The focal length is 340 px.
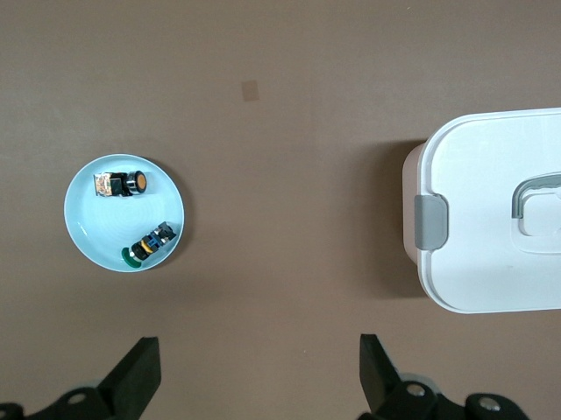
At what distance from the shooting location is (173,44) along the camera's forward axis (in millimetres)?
506

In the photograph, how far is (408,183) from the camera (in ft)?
1.521

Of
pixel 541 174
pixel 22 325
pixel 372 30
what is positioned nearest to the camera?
pixel 541 174

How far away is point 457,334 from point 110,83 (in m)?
0.694

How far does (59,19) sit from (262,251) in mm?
463

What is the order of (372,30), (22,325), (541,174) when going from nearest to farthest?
1. (541,174)
2. (372,30)
3. (22,325)

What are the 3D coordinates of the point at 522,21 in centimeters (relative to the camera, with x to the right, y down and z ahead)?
(35.8, -28.8, 50.5)

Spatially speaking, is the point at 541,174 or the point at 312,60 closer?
the point at 541,174

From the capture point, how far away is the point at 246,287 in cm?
56.1

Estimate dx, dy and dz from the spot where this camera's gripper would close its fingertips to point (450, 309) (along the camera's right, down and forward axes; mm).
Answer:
(211, 53, 241)

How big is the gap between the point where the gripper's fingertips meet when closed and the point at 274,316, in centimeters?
41.8

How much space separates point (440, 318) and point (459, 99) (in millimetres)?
357

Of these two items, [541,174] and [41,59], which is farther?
[41,59]

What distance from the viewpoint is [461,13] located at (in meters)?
0.503

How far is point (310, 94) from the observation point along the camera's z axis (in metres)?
0.517

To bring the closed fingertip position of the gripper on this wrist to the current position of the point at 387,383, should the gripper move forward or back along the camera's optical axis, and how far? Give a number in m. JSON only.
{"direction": "back", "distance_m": 0.051}

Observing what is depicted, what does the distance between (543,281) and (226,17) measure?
55.1 cm

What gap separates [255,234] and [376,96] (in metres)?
0.285

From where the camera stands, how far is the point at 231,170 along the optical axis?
0.533m

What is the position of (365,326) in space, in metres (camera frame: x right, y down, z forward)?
(0.138, 0.191, 0.572)

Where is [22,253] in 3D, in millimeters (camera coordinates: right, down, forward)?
(-426, 65, 550)

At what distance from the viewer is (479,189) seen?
0.383 m

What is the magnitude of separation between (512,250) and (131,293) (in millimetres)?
552

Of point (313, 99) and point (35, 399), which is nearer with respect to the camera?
point (313, 99)

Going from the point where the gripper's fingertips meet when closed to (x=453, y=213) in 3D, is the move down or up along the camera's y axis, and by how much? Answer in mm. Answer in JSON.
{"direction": "up", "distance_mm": 62}

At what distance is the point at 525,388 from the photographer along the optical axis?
0.590m

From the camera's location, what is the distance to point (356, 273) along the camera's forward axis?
55.9cm
